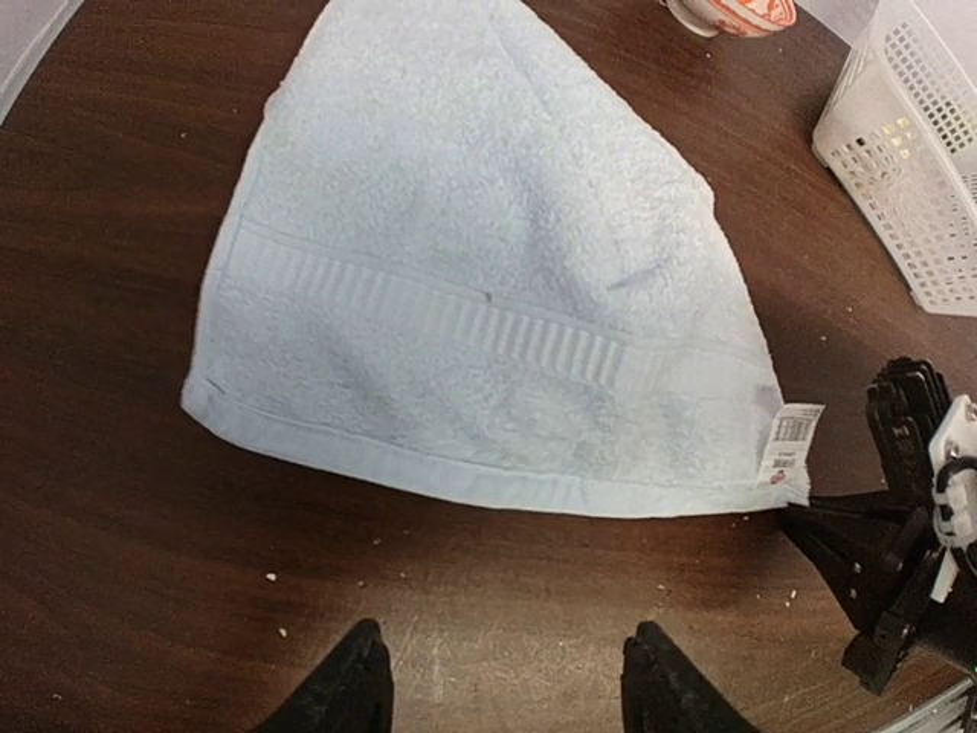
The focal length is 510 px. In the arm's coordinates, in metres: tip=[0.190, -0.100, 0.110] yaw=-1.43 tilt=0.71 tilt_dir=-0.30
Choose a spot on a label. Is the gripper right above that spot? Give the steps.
Label: at (796, 423)
Going straight down, the gripper lands at: (416, 570)
Offset right in the image ≈ 0.181 m
Offset up in the image ≈ 0.060 m
Image right, in the arm's axes = (cos(yaw), sin(yaw)) = (cos(-1.43), sin(-1.43)) = (0.140, -0.990)
Image up, in the arm's axes = (-sin(yaw), cos(yaw)) = (0.990, 0.140)
Move = offset right · image right + offset up · image up = 0.181 · (0.140, -0.990) + 0.060 · (0.990, 0.140) = (0.085, -0.171) m
Target = tip + move = (0.190, -0.100) + (0.085, -0.171) = (0.275, -0.271) m
Distance to move = √(0.085² + (-0.171)²) = 0.191 m
Lined up (within 0.02 m)? 0.191 ≥ 0.02, so no
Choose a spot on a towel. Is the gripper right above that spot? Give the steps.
Towel: at (477, 298)
Going straight down, the gripper lands at: (416, 570)
Offset right in the image ≈ 0.017 m
Offset up in the image ≈ 0.105 m
Image right, in the arm's axes = (cos(yaw), sin(yaw)) = (cos(-1.43), sin(-1.43)) = (0.140, -0.990)
Image up, in the arm's axes = (-sin(yaw), cos(yaw)) = (0.990, 0.140)
Move = offset right · image right + offset up · image up = 0.017 · (0.140, -0.990) + 0.105 · (0.990, 0.140) = (0.106, -0.002) m
Target = tip + move = (0.190, -0.100) + (0.106, -0.002) = (0.296, -0.102) m
Distance to move = √(0.106² + (-0.002)²) = 0.106 m
Lined up (within 0.02 m)? 0.106 ≥ 0.02, so no
